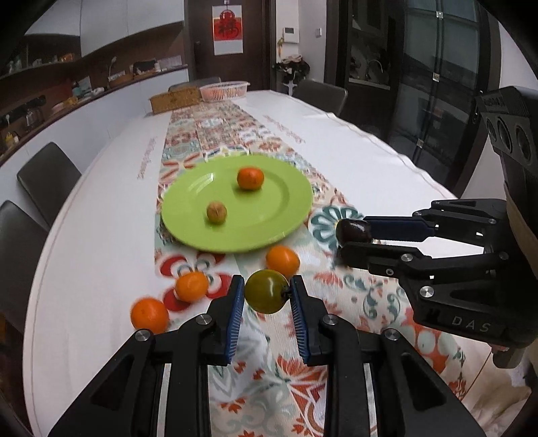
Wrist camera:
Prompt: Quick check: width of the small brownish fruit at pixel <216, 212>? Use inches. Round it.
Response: 1 in

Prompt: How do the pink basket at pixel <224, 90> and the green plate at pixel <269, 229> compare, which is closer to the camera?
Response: The green plate

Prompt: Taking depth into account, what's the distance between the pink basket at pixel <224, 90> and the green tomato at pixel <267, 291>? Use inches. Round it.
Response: 41 in

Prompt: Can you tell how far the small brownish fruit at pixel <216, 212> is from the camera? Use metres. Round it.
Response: 0.25 m

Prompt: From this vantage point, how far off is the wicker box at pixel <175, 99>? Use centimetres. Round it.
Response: 80 cm

